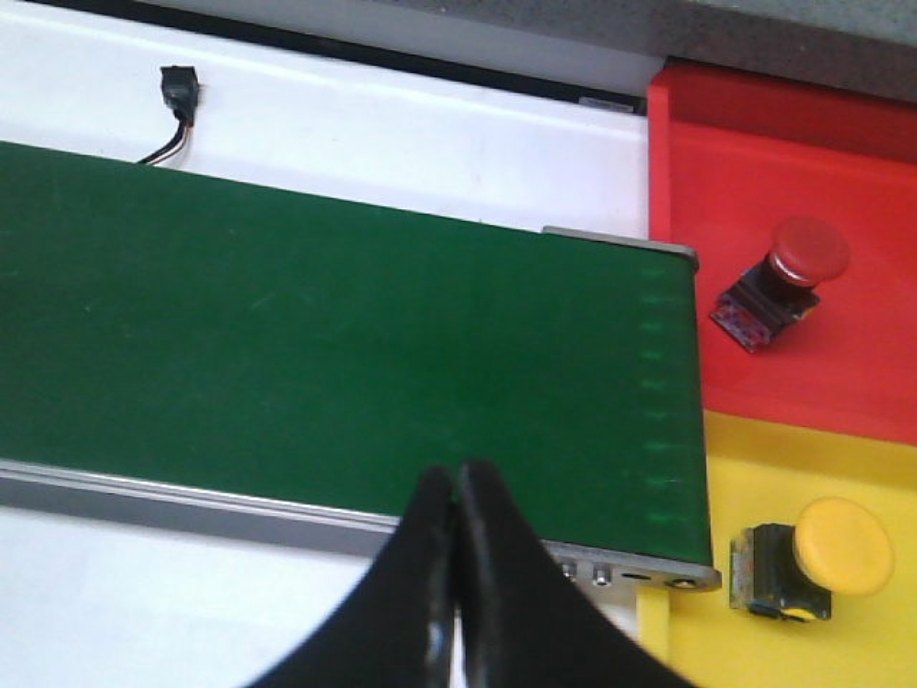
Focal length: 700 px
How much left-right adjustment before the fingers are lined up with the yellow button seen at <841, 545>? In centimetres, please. 14.6 centimetres to the right.
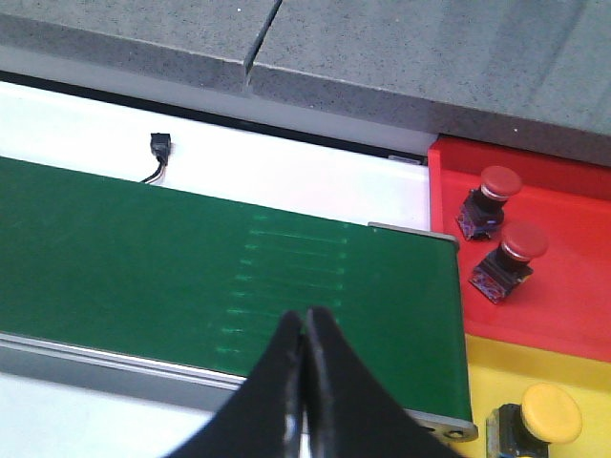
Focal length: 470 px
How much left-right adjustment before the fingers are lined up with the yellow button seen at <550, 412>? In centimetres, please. 15.2 centimetres to the right.
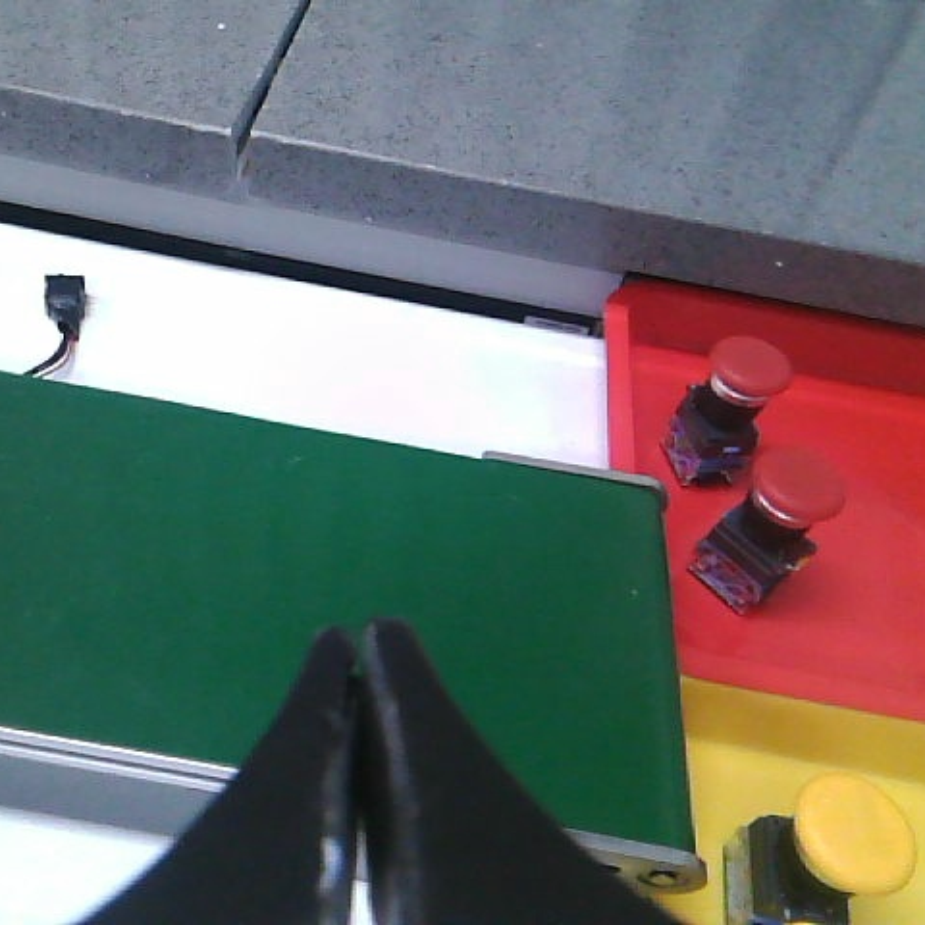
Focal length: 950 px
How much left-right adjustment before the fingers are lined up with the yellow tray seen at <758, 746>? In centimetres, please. 16.2 centimetres to the right.
